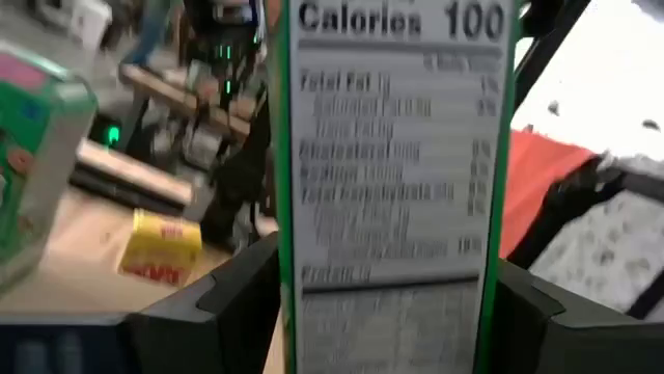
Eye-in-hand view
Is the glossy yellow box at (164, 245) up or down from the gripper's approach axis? The gripper should go down.
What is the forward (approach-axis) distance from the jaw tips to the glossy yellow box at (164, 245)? 21 centimeters.
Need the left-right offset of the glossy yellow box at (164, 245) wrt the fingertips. Approximately 19 centimeters left.
